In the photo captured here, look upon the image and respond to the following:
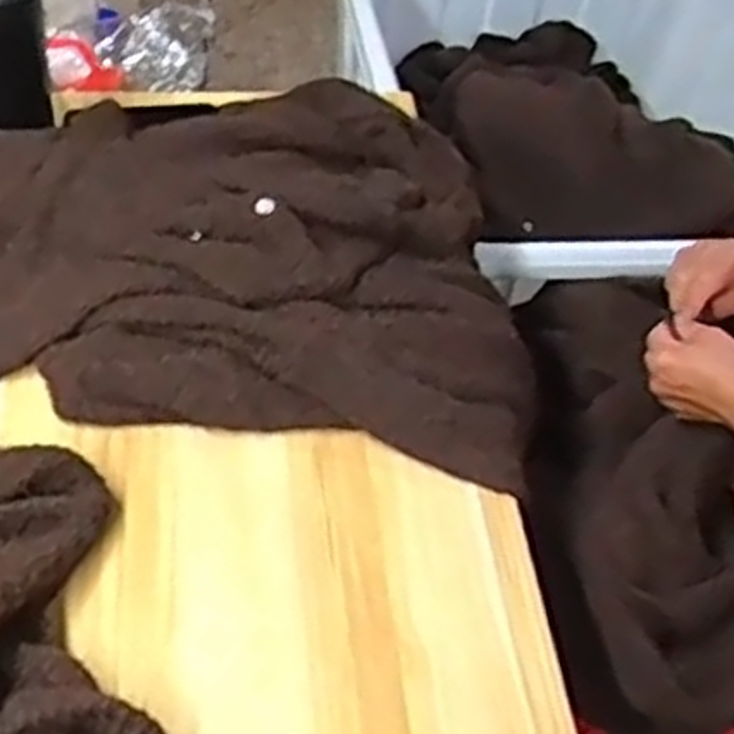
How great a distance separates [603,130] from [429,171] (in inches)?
29.91

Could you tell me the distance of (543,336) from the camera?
1168mm

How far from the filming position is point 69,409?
0.876 meters

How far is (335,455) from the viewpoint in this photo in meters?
0.887

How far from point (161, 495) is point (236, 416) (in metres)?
0.086

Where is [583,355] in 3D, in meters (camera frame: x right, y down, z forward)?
(0.212, -0.012, 1.126)

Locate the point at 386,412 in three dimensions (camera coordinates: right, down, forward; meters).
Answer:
(0.015, 0.035, 0.885)

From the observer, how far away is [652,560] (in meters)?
0.905

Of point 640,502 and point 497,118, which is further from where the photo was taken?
point 497,118

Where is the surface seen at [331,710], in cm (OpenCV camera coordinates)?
(-2.4, 22.8, 76.1)

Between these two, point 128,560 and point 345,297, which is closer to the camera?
point 128,560

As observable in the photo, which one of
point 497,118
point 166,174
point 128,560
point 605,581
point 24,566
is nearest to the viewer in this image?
point 24,566

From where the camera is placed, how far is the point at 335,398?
0.889 meters

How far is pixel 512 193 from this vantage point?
170.0 centimetres

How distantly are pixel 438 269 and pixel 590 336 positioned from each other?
0.725 feet

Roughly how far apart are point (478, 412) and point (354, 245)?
0.182m

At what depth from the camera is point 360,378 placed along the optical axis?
2.905ft

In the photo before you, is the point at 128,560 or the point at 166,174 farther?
the point at 166,174

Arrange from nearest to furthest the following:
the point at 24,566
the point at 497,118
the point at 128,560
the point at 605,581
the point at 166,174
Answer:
the point at 24,566 < the point at 128,560 < the point at 605,581 < the point at 166,174 < the point at 497,118

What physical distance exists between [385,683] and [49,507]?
10.26 inches

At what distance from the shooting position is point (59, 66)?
123.6 centimetres

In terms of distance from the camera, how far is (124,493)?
84.4 centimetres

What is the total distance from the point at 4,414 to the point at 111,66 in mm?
512
